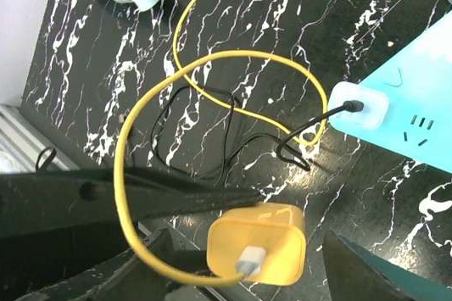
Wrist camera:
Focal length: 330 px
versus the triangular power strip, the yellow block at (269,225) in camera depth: closer
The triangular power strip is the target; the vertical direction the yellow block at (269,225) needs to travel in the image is up.
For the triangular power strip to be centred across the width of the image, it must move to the left.
